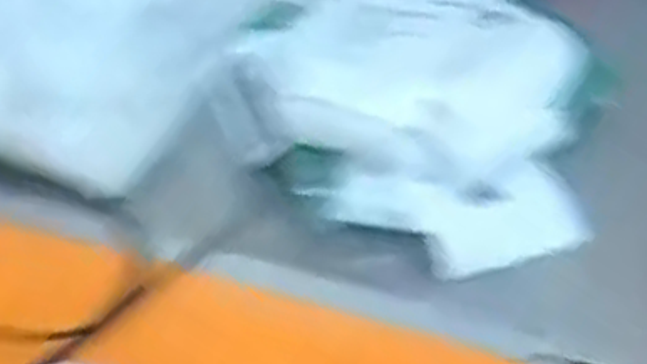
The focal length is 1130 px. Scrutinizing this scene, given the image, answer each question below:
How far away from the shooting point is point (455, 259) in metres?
0.58

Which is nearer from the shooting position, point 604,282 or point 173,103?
point 604,282

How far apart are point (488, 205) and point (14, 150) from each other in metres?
0.25

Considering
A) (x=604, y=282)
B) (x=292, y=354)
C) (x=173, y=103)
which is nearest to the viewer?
(x=292, y=354)

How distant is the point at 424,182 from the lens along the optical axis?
1.904ft

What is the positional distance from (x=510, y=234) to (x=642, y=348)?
8.8 centimetres

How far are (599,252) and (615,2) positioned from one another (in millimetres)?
202

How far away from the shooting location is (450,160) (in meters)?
0.58

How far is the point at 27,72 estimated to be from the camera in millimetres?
614

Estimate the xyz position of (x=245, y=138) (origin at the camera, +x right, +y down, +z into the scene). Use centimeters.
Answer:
(-4.1, -2.3, 60.5)

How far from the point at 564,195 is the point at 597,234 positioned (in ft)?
0.09

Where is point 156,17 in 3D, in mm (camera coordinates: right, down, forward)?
(-95, -94, 654)

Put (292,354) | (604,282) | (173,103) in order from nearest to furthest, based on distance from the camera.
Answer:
(292,354)
(604,282)
(173,103)

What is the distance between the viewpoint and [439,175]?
57.9 centimetres

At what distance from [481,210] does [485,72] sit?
0.07 meters

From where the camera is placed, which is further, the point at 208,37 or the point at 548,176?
the point at 208,37

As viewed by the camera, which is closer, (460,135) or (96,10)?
(460,135)

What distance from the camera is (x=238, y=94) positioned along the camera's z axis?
0.62 meters

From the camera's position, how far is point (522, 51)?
60.2cm

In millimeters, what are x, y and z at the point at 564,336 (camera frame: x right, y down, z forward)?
(117, 75, 547)

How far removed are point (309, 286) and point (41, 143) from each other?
0.533 ft

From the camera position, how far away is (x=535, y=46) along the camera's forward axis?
60.9 centimetres

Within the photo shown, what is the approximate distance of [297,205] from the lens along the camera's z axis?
593mm
